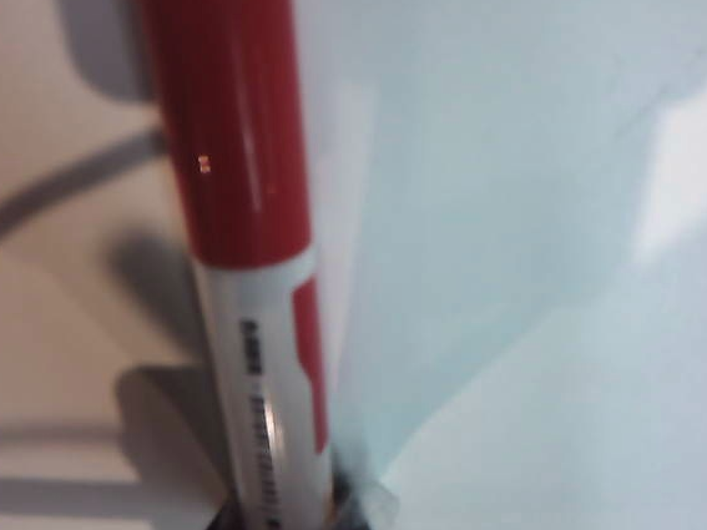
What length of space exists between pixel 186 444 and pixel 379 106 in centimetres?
7.0

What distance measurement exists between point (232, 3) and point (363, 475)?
8.2cm

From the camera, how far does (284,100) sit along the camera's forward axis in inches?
2.67

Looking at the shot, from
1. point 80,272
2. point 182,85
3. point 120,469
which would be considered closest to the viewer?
point 182,85

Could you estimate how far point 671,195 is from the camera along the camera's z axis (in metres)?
0.08

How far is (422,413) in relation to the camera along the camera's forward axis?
0.10 m

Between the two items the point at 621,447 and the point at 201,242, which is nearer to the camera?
the point at 201,242

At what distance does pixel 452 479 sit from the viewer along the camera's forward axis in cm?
10.5

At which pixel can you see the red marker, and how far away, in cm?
(236, 161), 6.7 cm

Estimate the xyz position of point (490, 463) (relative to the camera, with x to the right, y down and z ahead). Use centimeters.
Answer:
(2.5, 3.6, 10.3)

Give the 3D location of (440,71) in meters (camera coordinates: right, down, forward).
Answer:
(0.011, -0.024, 0.072)

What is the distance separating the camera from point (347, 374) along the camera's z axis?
94 mm

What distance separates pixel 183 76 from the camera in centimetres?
6.5

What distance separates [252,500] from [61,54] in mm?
67

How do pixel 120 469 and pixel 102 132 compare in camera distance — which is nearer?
pixel 102 132

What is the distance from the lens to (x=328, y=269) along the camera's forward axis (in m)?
0.09

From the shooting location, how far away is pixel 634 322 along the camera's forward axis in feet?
0.29
